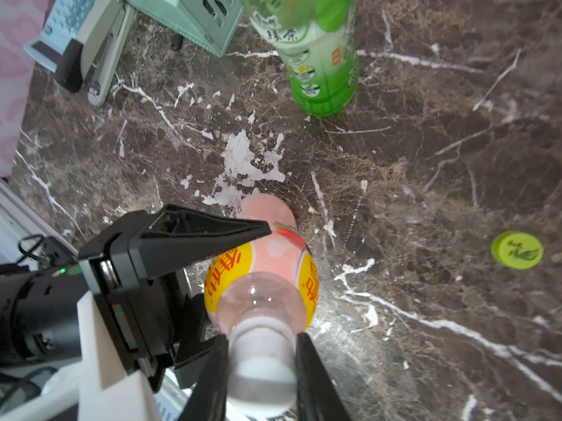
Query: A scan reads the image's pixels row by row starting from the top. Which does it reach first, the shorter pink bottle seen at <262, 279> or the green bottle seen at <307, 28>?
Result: the green bottle
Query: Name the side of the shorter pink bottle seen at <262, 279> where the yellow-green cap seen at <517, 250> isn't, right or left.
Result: left
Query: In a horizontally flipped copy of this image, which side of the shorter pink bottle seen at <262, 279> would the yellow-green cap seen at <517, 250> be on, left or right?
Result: left
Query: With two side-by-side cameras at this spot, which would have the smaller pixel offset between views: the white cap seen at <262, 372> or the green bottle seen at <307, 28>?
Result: the green bottle
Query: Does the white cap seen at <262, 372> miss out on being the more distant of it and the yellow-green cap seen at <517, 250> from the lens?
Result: yes
